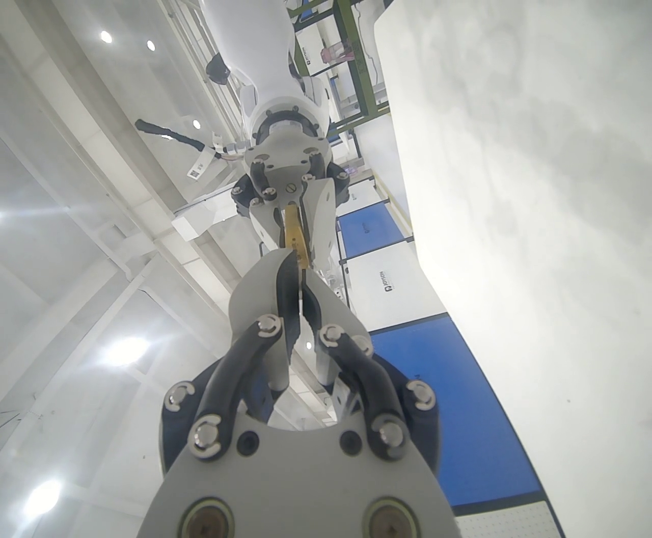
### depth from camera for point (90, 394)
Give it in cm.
Approximately 251.0 cm.

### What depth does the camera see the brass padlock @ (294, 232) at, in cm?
Around 14.0 cm.

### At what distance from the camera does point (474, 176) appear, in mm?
It's 279 mm away.

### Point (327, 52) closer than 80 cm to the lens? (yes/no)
No

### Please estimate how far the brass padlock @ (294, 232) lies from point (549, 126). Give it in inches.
That's roughly 7.6 in.

